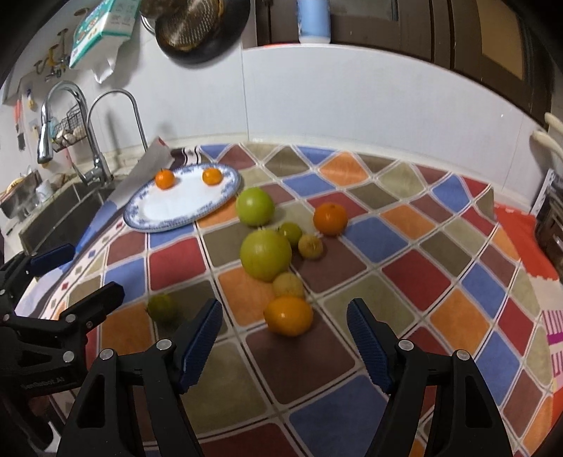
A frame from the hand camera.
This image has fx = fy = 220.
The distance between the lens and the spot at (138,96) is 0.382 m.
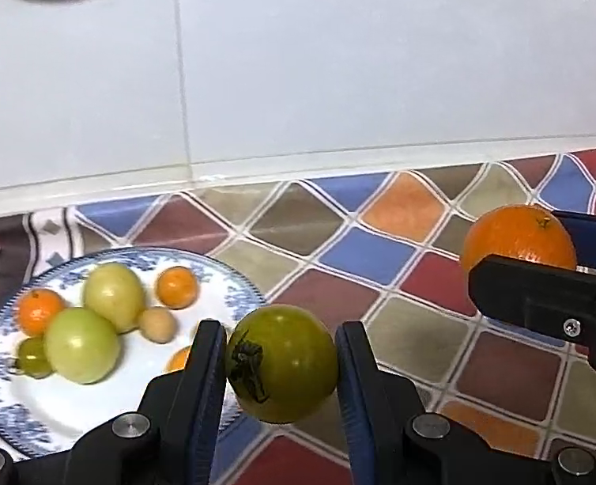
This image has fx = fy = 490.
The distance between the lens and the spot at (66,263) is 0.388 m.
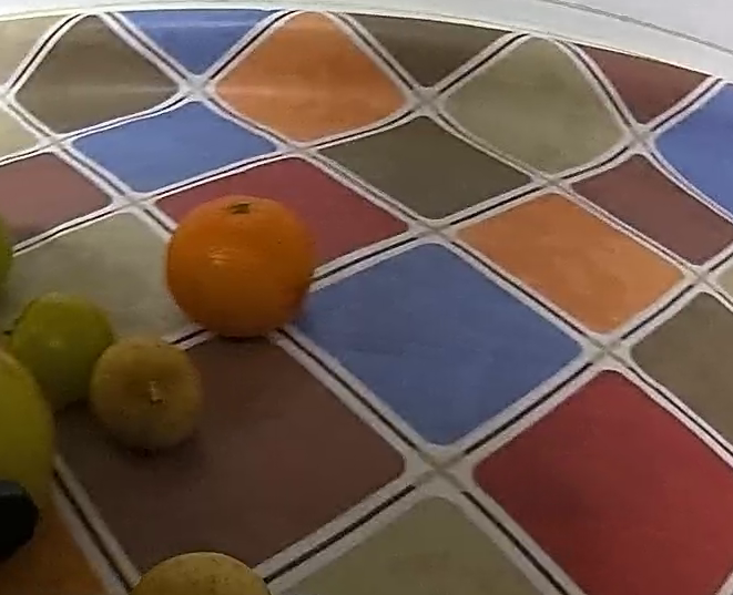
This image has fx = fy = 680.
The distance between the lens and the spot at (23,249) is 0.219 m.
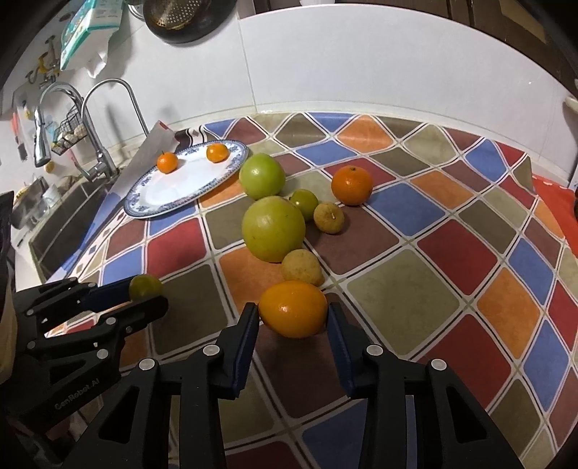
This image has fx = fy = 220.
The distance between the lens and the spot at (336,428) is 0.095 m.
